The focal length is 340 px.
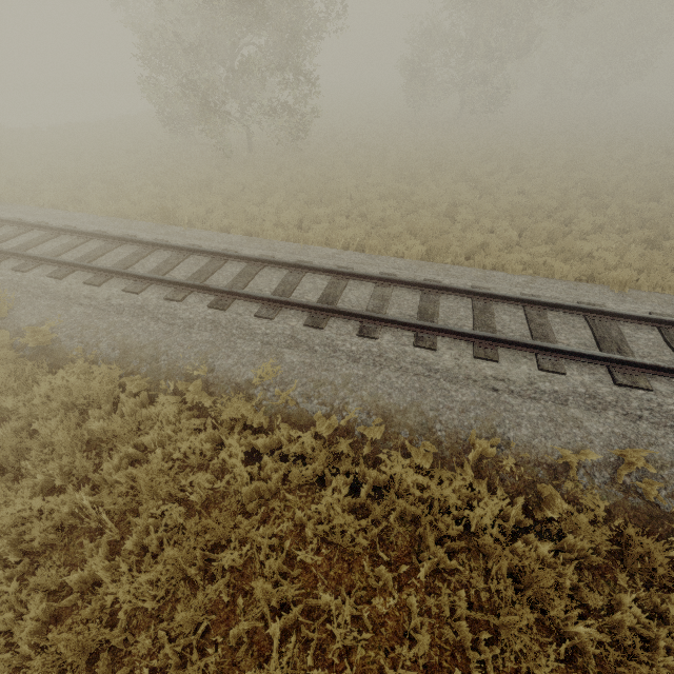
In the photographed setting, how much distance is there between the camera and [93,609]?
375 cm

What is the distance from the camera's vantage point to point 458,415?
530 cm

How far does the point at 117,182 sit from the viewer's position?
14.2 m

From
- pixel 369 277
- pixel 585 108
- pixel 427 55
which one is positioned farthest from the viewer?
pixel 585 108

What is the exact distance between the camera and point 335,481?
4797 mm

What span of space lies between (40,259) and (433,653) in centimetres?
1107

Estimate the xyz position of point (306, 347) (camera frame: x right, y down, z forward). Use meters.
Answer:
(-0.57, 0.19, 6.39)

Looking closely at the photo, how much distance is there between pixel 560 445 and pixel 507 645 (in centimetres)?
260

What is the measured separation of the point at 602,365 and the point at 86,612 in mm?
7942

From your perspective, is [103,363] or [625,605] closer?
[625,605]

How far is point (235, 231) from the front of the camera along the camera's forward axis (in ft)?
35.1

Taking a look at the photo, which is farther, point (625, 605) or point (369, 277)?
point (369, 277)

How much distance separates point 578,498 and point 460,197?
39.0 feet

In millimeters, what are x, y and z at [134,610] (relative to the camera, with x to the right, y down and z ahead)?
(-2315, 3120, 3848)

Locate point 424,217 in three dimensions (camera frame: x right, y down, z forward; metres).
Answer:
(3.14, -4.27, 12.03)

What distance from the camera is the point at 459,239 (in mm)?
11125

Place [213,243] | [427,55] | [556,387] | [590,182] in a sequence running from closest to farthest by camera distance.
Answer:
[556,387], [213,243], [590,182], [427,55]

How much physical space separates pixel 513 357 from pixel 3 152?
26264mm

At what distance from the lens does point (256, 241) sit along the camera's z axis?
10000 millimetres

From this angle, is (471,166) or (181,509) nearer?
(181,509)

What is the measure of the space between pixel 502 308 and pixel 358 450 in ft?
14.8

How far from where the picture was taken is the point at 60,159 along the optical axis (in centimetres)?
1748
